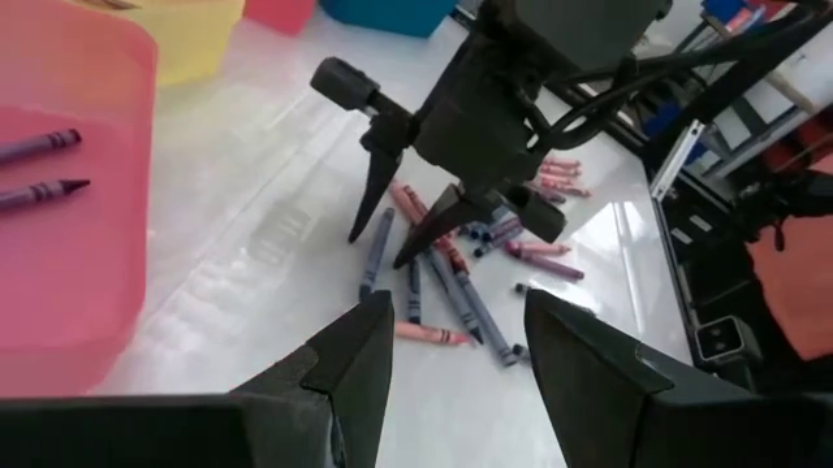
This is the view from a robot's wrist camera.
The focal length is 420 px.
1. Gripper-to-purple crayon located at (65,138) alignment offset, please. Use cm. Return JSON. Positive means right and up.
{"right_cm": -21.0, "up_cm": 2.8}
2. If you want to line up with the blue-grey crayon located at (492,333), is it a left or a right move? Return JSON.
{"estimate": "right"}
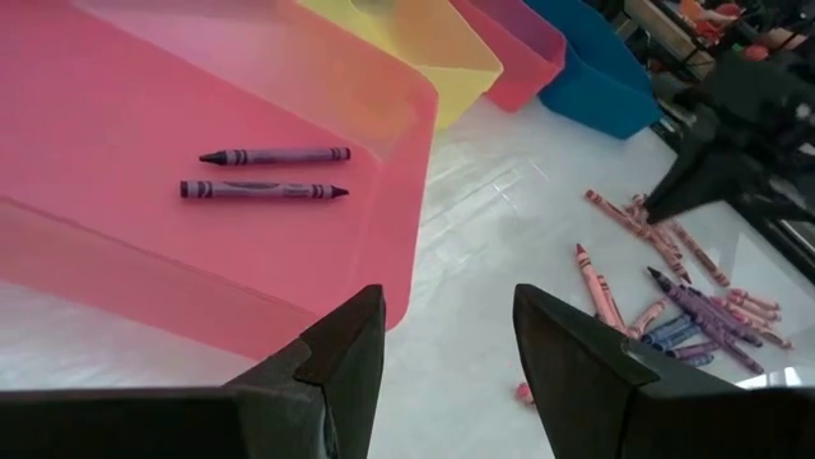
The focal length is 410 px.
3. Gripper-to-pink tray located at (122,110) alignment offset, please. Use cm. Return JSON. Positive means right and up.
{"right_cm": -16.8, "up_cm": 4.2}
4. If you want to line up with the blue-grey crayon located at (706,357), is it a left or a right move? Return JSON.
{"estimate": "right"}
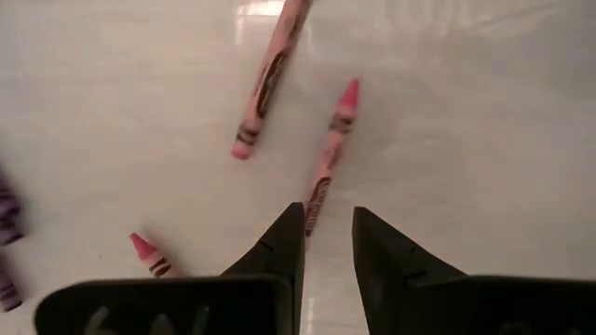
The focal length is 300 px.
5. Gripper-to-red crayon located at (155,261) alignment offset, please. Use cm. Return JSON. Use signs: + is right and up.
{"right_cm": -7.9, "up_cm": -3.7}
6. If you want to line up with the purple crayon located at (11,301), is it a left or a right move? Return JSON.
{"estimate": "left"}
